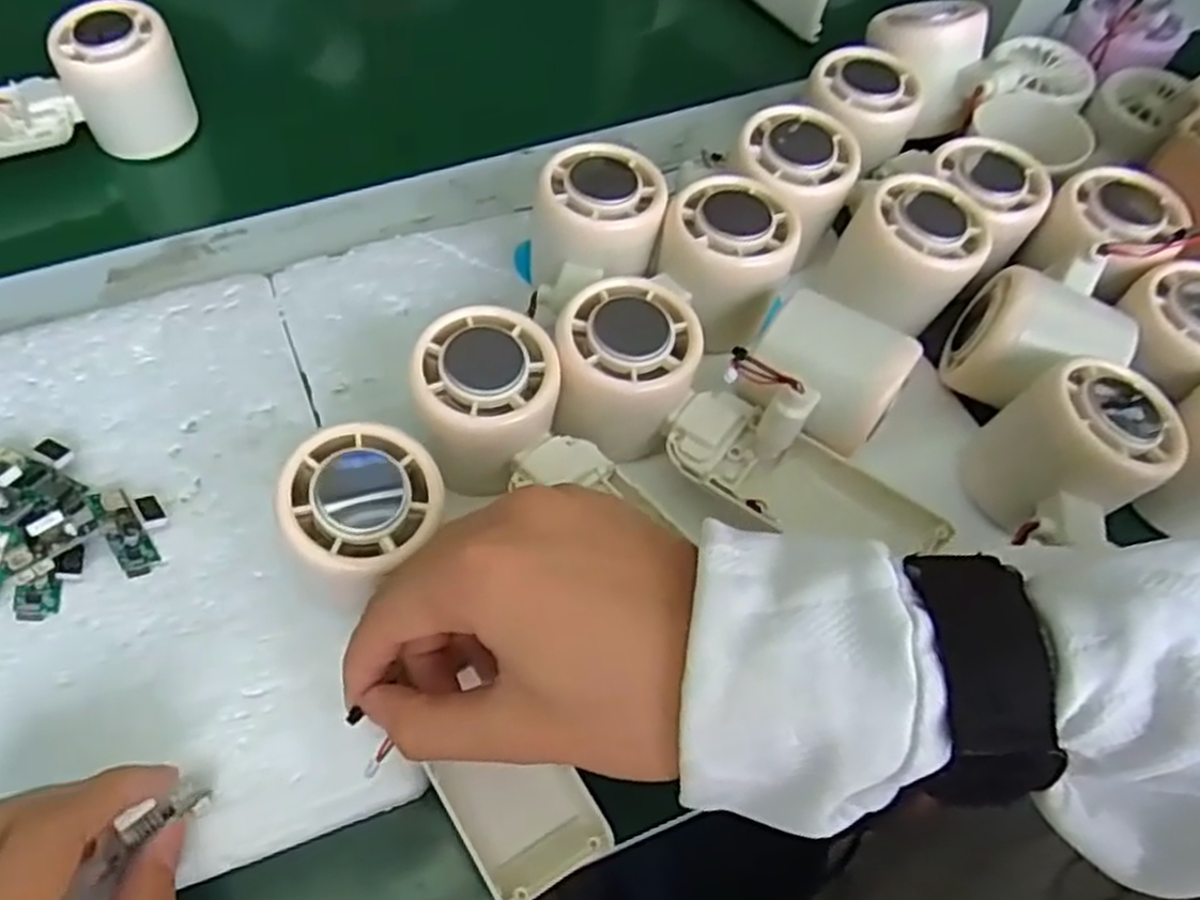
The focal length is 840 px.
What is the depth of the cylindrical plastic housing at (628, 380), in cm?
33.2
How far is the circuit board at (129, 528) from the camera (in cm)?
32.3
